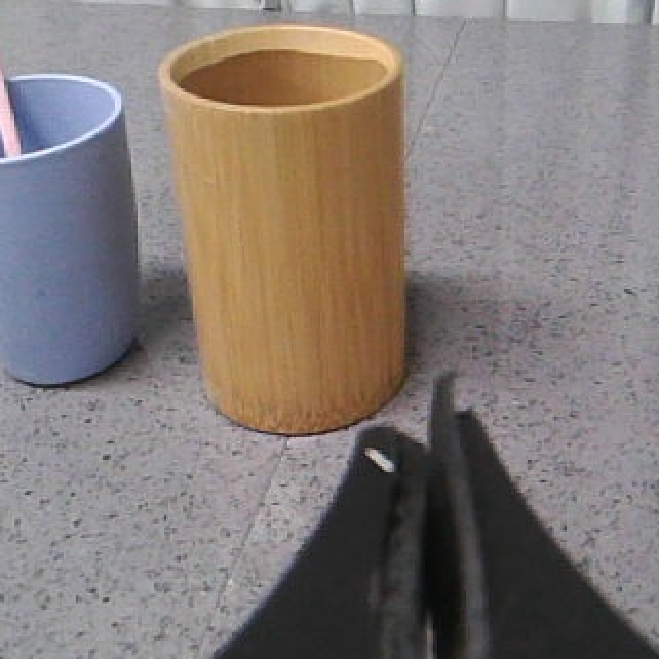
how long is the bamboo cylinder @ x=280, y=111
150 mm

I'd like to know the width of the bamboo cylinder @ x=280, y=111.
76 mm

